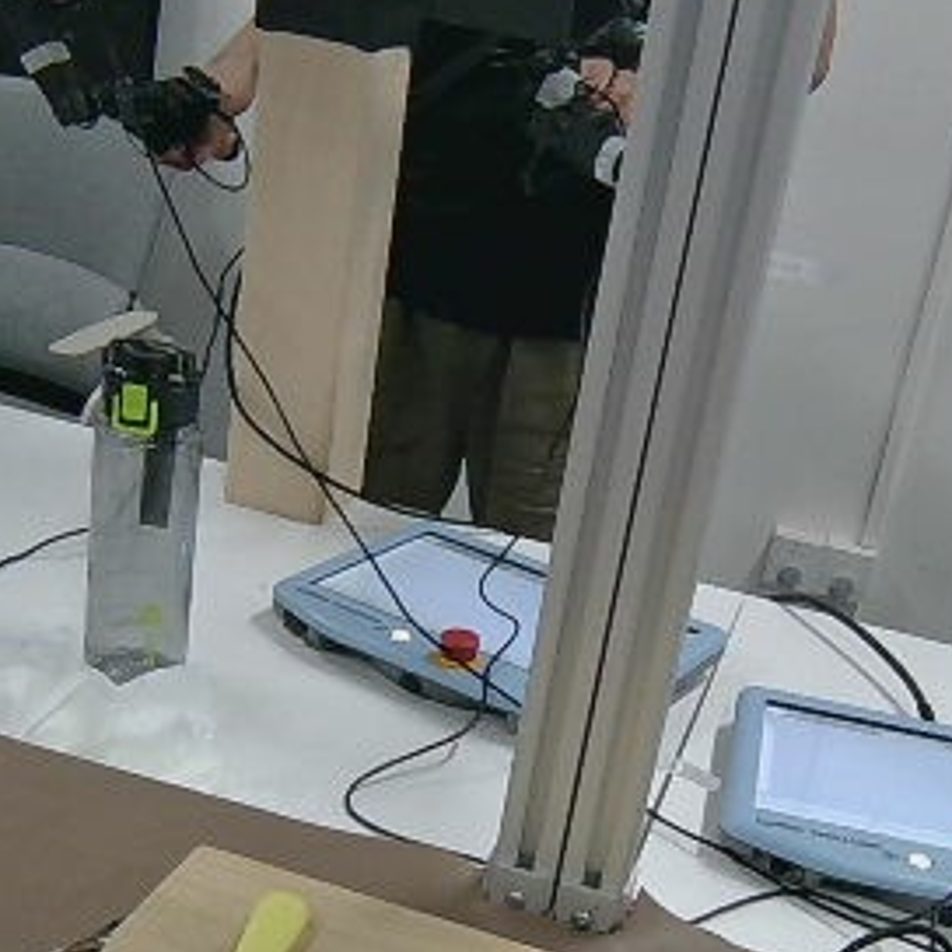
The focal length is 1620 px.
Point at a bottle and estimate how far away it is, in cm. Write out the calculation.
Location: (145, 404)
Endpoints: (141, 674), (146, 341)
Apparent size = √((146 − 141)² + (674 − 341)²) = 333 px
True size ≈ 22.4 cm
Depth = focal length × true size / apparent size = 1620 × 22.4 / 333 = 109.0 cm
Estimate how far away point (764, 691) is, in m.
1.192
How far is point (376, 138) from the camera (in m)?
1.311
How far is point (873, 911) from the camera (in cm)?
100.0
